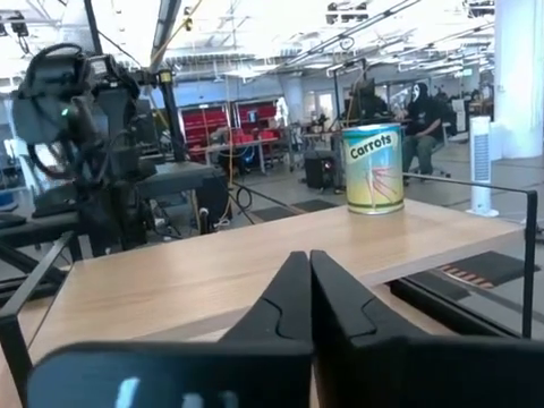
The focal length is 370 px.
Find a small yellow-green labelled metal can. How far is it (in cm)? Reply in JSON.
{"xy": [372, 142], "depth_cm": 42.4}
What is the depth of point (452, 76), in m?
4.795
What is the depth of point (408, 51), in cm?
467.9
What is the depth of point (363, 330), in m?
0.061
